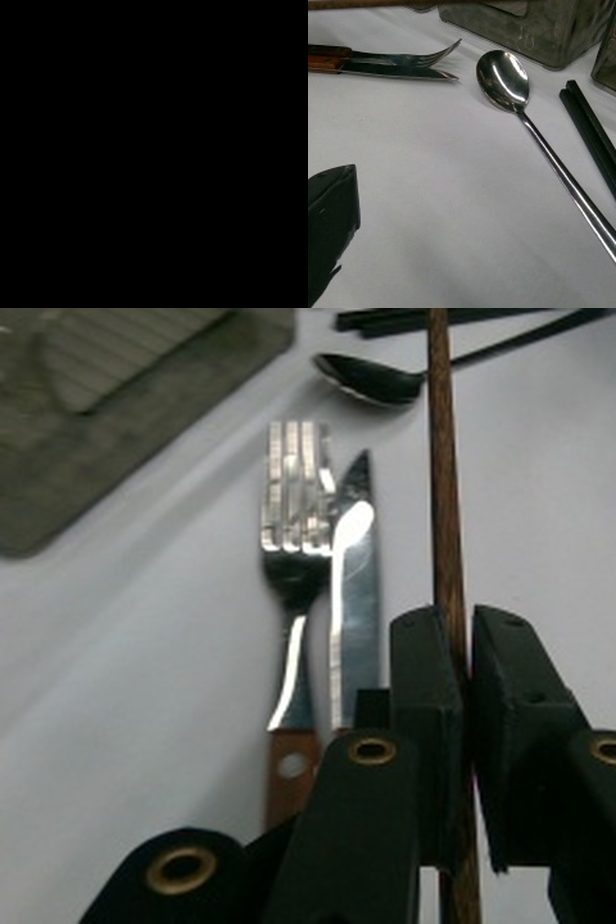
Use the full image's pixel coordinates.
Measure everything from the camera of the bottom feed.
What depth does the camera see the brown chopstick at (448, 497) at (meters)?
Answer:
approximately 0.114m
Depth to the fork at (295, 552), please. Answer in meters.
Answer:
approximately 0.195m
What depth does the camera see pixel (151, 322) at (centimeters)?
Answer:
approximately 18.9cm
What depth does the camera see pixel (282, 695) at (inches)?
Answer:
approximately 6.6in
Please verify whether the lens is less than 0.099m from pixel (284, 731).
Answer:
no
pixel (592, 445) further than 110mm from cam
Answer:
yes
